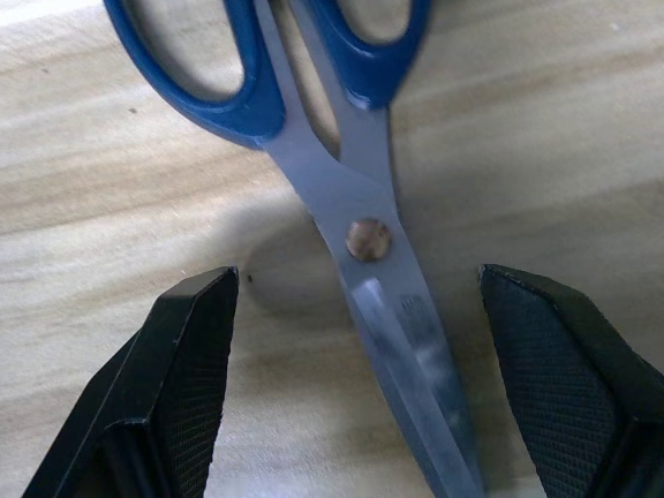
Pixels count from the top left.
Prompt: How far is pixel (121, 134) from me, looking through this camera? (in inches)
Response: 4.5

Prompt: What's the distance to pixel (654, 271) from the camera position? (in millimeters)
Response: 108

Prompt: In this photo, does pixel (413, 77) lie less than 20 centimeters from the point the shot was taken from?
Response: Yes

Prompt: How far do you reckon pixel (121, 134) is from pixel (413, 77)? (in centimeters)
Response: 7.6

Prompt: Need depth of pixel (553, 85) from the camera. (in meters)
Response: 0.113

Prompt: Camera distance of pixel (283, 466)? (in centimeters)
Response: 10.3

